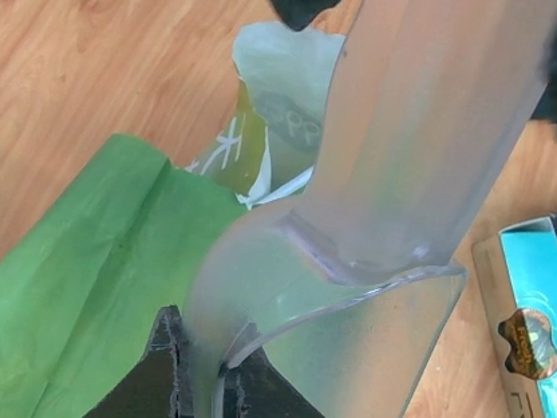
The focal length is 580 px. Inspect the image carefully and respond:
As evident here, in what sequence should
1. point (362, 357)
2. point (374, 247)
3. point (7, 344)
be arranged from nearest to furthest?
point (374, 247) → point (362, 357) → point (7, 344)

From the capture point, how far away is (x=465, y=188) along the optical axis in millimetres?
106

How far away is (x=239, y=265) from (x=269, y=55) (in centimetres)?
15.7

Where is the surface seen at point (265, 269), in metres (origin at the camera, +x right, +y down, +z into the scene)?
(-0.003, 0.012, 0.112)

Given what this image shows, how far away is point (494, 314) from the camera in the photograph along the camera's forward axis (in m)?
0.443

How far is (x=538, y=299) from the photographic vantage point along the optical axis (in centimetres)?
41.4

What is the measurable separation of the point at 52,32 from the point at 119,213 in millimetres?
350

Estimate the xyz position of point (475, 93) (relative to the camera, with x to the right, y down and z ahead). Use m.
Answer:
(0.030, -0.017, 0.094)

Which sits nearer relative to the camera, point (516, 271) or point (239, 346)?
point (239, 346)

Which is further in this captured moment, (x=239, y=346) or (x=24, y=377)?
(x=24, y=377)

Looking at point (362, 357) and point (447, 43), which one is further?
point (362, 357)

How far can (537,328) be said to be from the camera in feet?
1.337

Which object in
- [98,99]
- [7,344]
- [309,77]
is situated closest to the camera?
[7,344]

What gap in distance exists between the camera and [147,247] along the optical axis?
0.214 meters

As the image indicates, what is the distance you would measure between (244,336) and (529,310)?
0.355 metres

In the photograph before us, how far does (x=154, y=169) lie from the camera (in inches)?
8.35

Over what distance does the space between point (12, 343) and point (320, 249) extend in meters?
0.128

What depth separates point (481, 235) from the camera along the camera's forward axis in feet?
1.557

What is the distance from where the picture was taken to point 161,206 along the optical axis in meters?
0.219

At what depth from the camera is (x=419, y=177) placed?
0.104m

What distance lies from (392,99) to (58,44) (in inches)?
17.95

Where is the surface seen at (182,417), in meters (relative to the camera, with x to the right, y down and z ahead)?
(-0.014, 0.030, 0.079)

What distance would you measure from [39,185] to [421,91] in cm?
41.2
